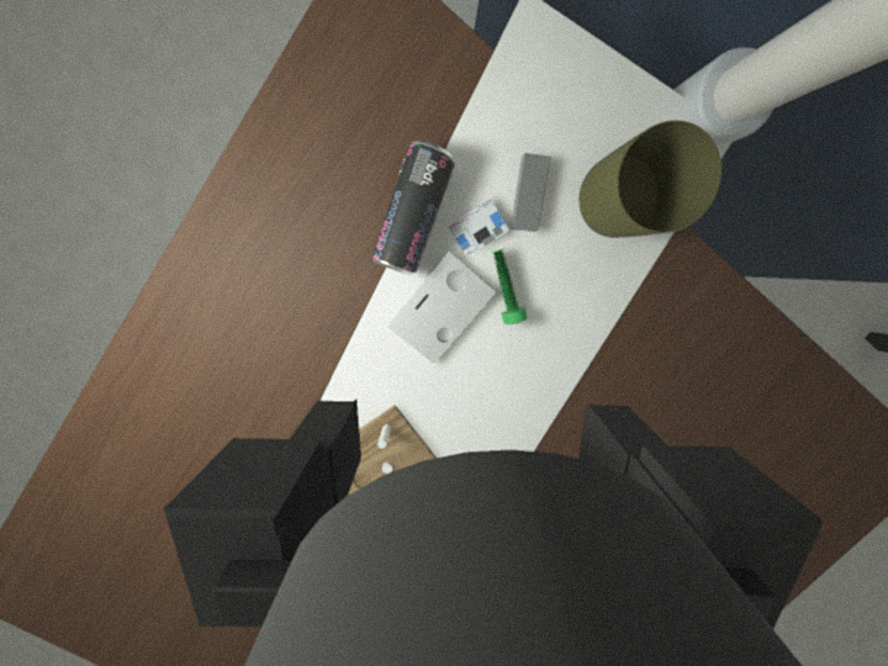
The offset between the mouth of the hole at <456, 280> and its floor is 8 millimetres.
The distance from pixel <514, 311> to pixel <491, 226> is 104 millimetres.
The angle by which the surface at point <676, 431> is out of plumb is 90 deg.
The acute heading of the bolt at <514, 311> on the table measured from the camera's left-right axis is 73 deg.
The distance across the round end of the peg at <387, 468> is 13 millimetres.
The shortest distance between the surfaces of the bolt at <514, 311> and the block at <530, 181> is 25 millimetres.
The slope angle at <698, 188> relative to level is 90 deg.
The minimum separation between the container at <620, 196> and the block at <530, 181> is 45 millimetres.
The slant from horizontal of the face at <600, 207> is 89 deg.
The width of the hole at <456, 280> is 26 millimetres.
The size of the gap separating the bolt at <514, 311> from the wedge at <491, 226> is 11 millimetres.
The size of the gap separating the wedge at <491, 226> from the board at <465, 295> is 9 millimetres.
